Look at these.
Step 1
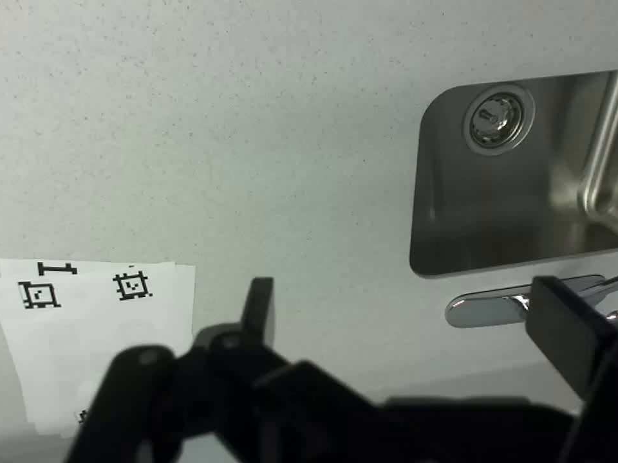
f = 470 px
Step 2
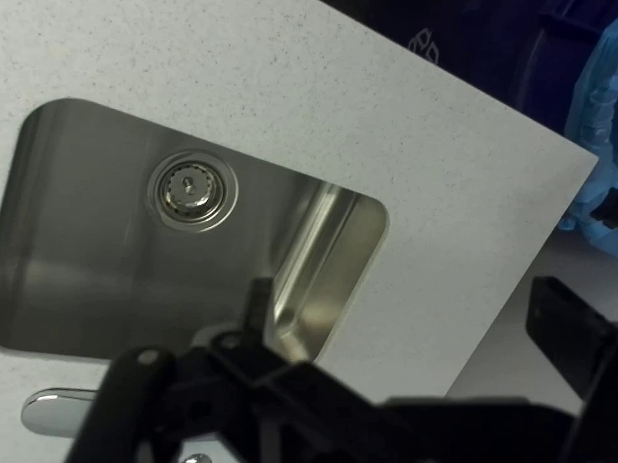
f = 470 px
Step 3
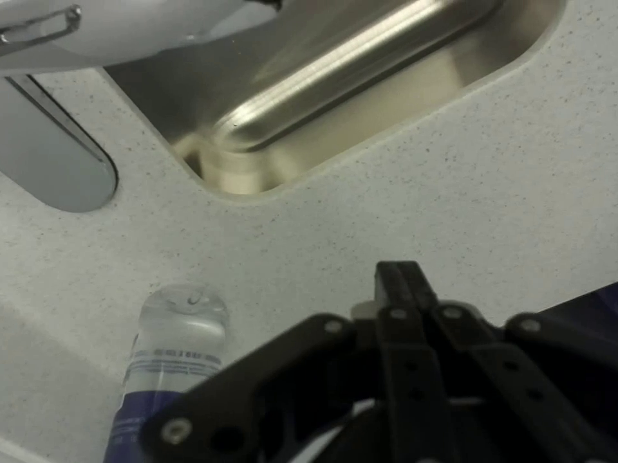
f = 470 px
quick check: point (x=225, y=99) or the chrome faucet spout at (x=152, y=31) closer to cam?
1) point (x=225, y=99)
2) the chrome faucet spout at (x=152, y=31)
2

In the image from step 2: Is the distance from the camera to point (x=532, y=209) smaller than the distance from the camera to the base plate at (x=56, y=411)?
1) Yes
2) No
2

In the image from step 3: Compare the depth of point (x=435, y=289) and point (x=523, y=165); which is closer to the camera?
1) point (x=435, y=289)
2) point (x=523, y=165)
2

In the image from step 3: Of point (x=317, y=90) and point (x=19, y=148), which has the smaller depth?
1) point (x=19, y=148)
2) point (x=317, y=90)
1

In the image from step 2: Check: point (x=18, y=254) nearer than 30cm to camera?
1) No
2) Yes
1

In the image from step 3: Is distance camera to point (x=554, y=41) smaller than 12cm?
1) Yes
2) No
2

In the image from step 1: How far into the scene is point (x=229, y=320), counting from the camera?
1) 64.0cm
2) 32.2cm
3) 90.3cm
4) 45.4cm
1

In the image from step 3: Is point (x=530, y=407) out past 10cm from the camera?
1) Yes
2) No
2

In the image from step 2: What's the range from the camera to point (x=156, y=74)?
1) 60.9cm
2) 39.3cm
2

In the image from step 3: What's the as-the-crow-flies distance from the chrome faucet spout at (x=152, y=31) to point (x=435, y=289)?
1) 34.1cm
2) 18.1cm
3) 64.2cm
1

